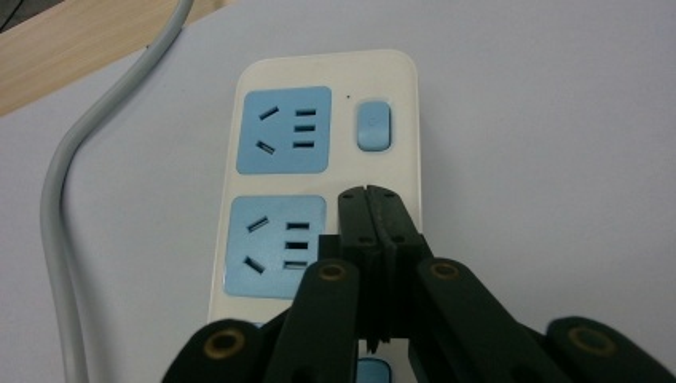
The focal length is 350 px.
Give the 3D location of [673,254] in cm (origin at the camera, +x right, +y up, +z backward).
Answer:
(12.0, -2.3, -12.2)

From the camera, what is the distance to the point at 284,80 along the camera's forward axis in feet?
0.44

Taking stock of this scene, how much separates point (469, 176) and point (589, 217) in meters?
0.05

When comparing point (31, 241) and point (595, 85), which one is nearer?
point (595, 85)

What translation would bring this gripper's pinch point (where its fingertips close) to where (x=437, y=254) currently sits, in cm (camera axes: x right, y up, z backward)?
(2.9, -1.8, -2.3)

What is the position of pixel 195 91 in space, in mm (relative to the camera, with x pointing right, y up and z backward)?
(-72, 51, -176)

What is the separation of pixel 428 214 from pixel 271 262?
65 millimetres

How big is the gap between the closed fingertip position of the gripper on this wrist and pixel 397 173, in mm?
16

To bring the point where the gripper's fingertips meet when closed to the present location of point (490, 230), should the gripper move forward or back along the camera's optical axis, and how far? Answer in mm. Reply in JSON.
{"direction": "forward", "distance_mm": 22}

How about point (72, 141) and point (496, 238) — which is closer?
point (496, 238)

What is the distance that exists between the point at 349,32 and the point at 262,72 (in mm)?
58

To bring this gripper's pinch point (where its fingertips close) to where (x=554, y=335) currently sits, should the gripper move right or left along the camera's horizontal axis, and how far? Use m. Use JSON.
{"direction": "right", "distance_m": 0.025}

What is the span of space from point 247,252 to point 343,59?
7.9cm

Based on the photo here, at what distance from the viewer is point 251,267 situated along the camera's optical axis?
0.12 meters

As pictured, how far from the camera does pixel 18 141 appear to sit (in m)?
0.19

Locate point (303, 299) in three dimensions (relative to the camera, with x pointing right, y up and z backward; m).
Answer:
(-0.006, -0.020, -0.063)

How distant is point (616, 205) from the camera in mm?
129

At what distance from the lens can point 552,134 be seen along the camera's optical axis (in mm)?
140

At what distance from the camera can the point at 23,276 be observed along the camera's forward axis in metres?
0.16

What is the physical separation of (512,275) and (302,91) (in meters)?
0.10

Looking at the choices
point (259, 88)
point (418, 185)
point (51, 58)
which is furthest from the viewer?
point (51, 58)

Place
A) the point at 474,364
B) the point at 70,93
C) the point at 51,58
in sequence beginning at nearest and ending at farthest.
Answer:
1. the point at 474,364
2. the point at 70,93
3. the point at 51,58

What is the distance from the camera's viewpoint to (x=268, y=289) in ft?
0.37

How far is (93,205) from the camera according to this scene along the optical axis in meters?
0.17

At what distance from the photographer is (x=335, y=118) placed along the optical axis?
12.4cm

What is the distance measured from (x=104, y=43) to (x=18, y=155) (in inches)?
3.59

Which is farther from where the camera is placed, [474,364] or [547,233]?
[547,233]
